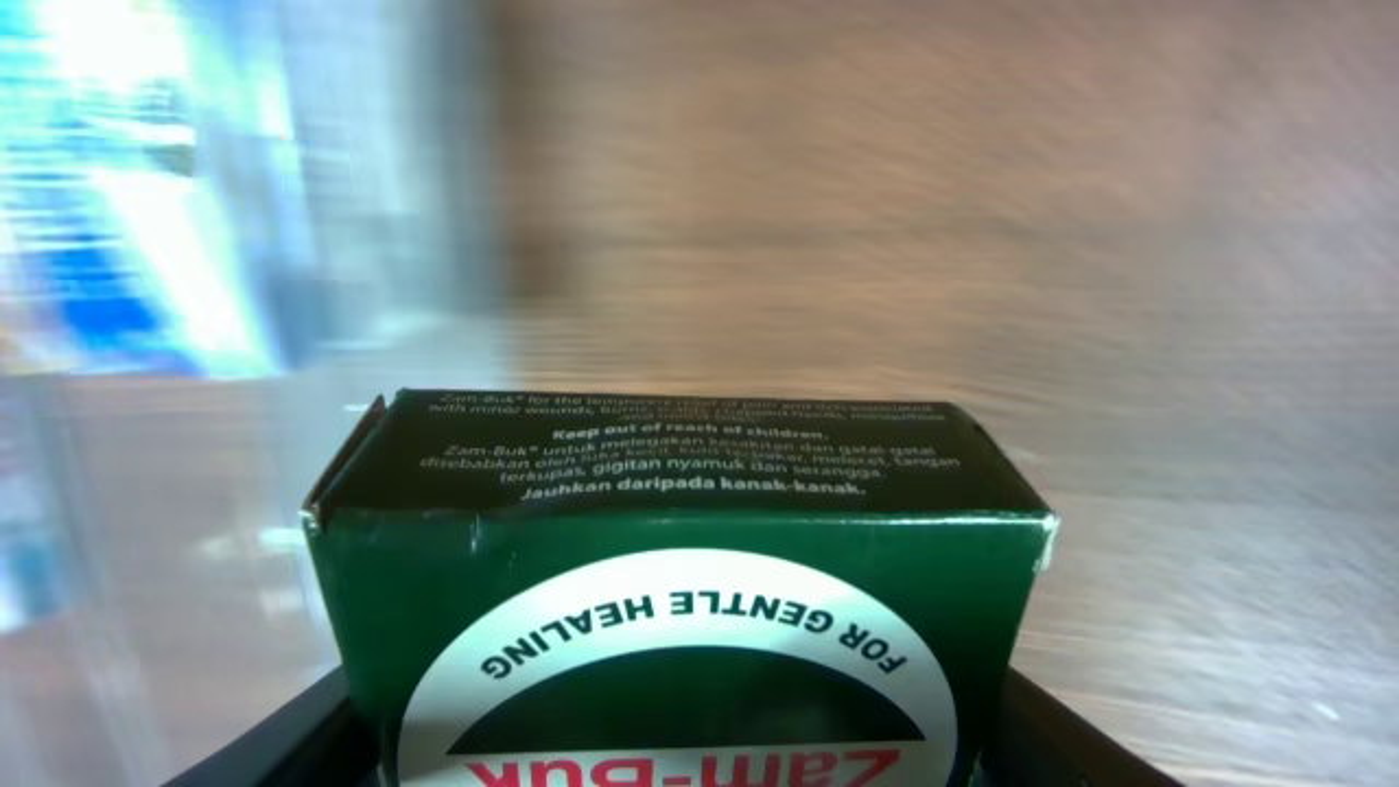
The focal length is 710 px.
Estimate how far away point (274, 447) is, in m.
0.257
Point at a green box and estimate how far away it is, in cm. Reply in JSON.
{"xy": [672, 591], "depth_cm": 6.1}
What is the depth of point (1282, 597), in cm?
19.7
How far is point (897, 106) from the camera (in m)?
0.180
